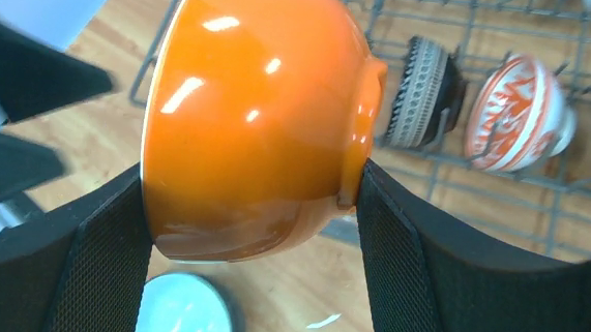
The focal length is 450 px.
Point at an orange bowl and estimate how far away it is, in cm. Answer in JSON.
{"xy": [263, 102], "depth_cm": 11.4}
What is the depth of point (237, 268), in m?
0.497
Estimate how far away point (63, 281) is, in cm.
7.9
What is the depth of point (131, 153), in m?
0.597
